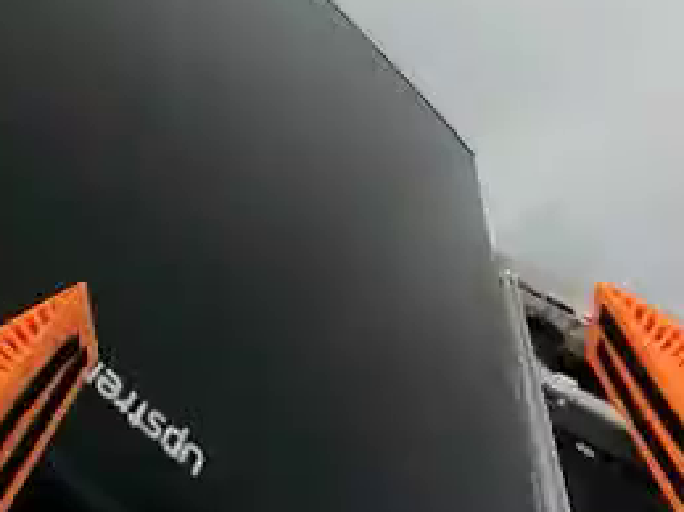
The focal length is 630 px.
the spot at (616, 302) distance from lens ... 0.168 m
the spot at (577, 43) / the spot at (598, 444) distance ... 0.496 m
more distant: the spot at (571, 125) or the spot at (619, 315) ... the spot at (571, 125)
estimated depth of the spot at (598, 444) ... 0.648 m
